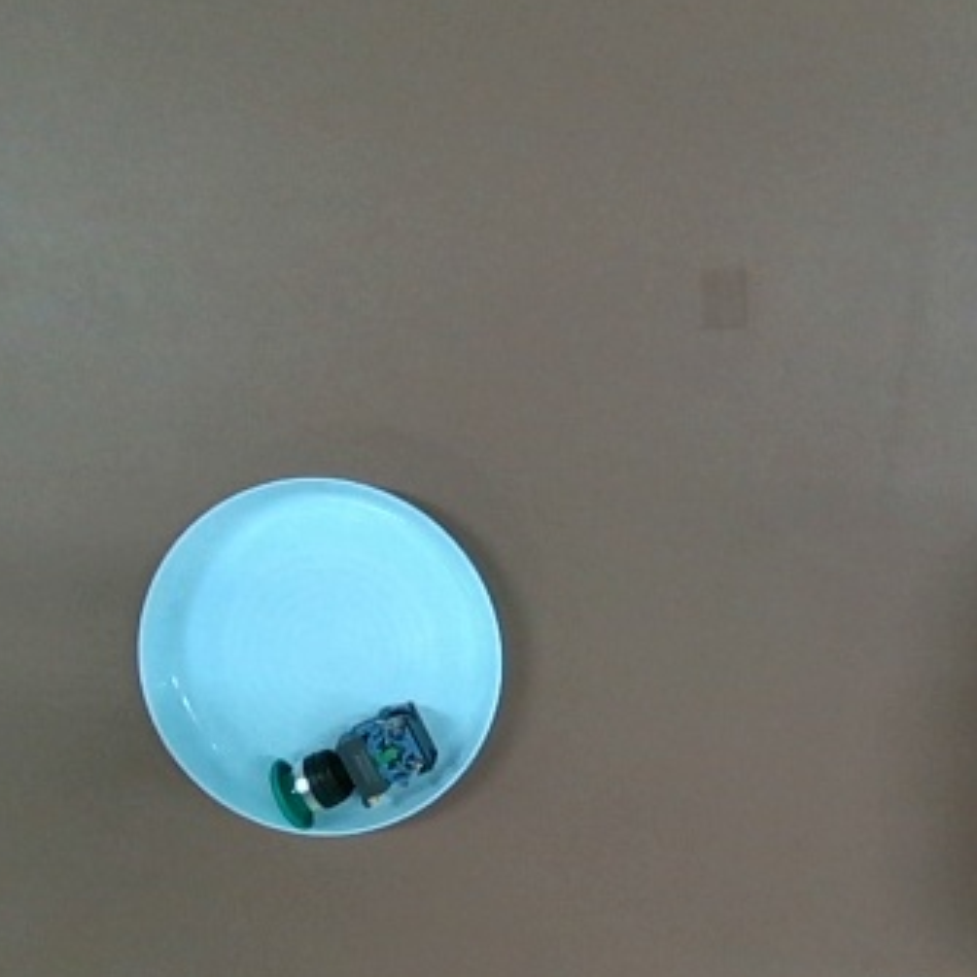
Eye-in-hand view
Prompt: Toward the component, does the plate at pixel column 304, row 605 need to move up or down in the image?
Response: down

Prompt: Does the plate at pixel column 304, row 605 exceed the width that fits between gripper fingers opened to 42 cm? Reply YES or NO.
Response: NO.

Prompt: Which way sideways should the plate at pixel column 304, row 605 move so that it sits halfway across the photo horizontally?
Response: right

